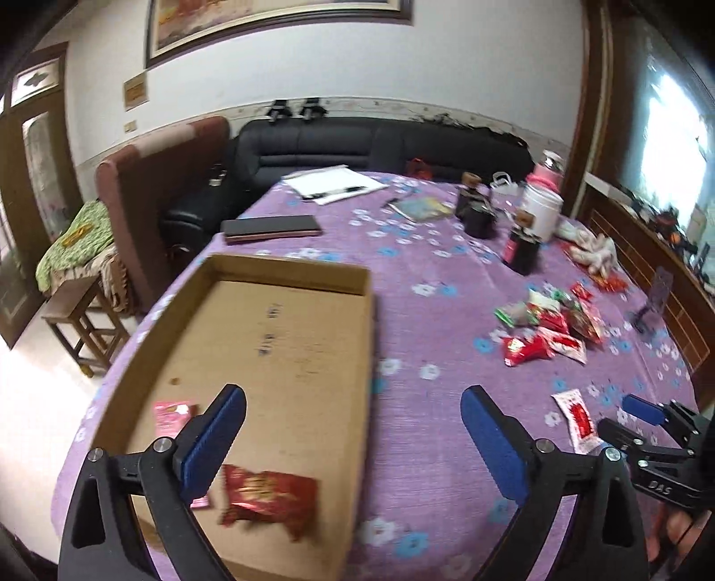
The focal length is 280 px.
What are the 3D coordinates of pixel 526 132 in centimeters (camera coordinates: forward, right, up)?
(125.4, 112.9, 114.4)

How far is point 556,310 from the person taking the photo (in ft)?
0.993

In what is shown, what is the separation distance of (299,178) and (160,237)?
0.977 meters

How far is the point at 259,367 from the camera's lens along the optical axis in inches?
9.38

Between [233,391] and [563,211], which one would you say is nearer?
[233,391]

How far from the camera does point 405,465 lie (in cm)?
18.3

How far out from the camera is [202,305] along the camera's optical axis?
0.293 metres

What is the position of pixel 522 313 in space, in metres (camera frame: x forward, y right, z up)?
(0.286, 0.203, -0.007)

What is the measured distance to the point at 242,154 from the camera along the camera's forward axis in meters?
1.324

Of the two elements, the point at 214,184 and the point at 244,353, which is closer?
the point at 244,353

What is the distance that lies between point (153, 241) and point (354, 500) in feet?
4.653

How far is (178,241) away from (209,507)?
133.8 cm

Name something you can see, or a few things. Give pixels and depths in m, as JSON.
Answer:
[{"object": "dark red packet", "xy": [267, 495], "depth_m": 0.137}]

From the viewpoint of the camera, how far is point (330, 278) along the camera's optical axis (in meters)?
0.310

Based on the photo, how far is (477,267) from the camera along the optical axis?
0.377m

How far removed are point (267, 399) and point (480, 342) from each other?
223 mm

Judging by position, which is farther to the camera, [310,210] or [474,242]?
[310,210]

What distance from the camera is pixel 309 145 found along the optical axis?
1.296m
